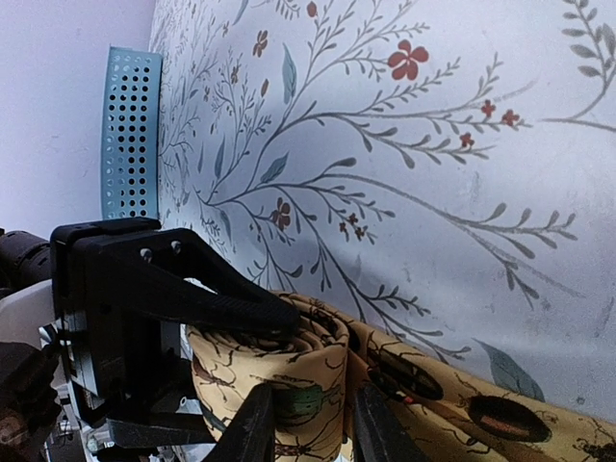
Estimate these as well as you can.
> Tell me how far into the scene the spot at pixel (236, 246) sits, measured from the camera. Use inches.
That's 8 in.
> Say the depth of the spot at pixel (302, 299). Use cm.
It's roughly 13 cm from the lens.
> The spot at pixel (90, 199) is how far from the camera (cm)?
Somewhere near 62 cm.
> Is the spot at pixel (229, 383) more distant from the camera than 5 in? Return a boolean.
false
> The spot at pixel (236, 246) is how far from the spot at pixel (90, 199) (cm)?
Around 62 cm, point to point.
